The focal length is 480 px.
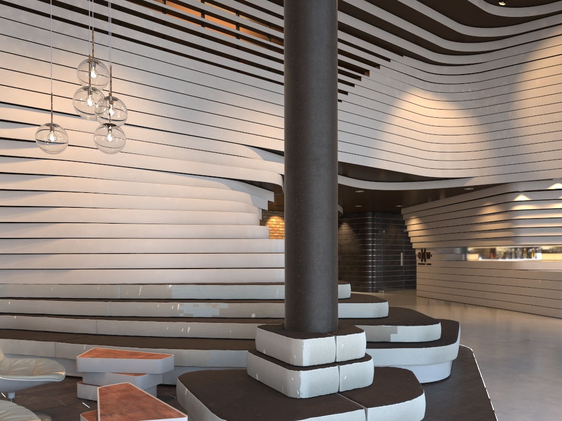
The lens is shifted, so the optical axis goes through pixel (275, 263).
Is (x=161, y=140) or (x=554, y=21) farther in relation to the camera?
(x=554, y=21)

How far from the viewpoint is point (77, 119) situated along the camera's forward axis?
5685 millimetres

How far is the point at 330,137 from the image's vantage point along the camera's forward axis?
3.26 m

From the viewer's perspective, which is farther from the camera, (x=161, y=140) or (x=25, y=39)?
(x=161, y=140)

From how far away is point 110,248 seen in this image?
568 cm

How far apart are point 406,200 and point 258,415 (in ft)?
36.7

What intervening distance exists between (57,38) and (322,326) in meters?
4.68

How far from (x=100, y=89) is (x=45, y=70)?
3.41 m

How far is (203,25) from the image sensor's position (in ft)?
22.3

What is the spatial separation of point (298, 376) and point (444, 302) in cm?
1047

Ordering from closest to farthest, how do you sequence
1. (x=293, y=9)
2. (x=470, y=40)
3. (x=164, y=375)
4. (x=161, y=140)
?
(x=293, y=9) → (x=164, y=375) → (x=161, y=140) → (x=470, y=40)

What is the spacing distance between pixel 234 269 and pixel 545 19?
8145 mm

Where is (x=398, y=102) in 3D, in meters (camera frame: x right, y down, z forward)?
(2.41, -3.15, 9.51)

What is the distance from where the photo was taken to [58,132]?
2.63 metres

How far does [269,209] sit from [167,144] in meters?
7.08

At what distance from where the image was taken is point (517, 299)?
34.4ft

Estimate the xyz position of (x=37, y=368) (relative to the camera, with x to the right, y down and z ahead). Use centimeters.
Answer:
(-184, 81, 373)

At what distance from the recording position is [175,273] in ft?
18.4

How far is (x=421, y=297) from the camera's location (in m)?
14.0

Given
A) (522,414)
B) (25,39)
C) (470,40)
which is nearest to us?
(522,414)

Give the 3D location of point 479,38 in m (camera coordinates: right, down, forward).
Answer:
(4.09, -4.51, 9.70)

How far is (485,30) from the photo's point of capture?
9.62 m

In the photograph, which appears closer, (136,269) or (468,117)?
(136,269)
